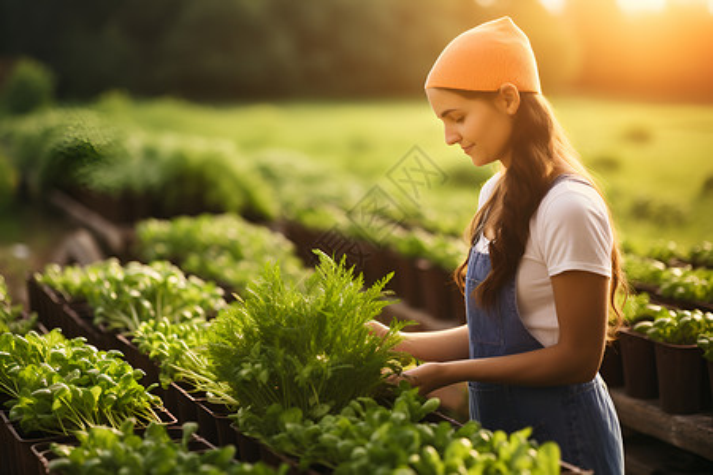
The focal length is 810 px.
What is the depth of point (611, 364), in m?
2.953
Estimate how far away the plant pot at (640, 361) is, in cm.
277.0
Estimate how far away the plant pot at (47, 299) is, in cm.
322.1
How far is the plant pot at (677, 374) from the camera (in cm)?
256.2
